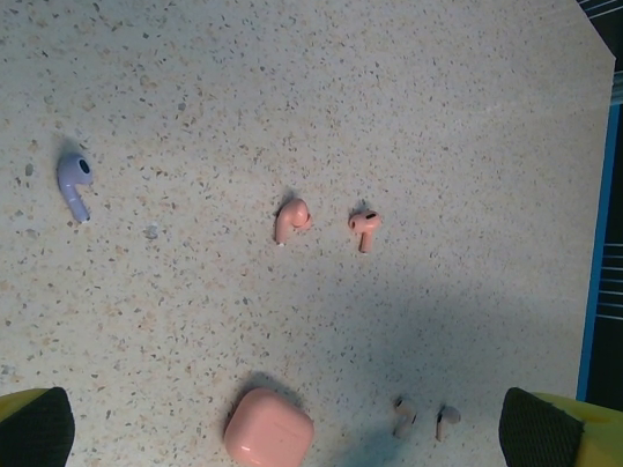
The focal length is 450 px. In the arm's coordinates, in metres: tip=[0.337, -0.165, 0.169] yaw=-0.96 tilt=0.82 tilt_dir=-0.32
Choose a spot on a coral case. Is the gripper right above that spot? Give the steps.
Coral case: pixel (269, 432)
Spot straight below the gripper: (74, 313)
Gap right in the picture ≈ 0.102 m
Gap up in the picture ≈ -0.080 m
Picture right, in the arm's axes = (cos(yaw), sin(yaw)) = (cos(-0.96), sin(-0.96)) = (0.574, -0.819)
Picture up, in the arm's axes = (-sin(yaw), cos(yaw)) = (0.819, 0.574)
Move = gap right × picture right + gap up × picture up = 0.102 × (0.574, -0.819) + (-0.080) × (0.819, 0.574) = (-0.007, -0.129) m
Target = tip + move = (0.337, -0.165) + (-0.007, -0.129) = (0.330, -0.294) m
Length of the move = √((-0.007)² + (-0.129)²) = 0.129 m
Lined up (within 0.02 m)? 0.129 ≥ 0.02, so no
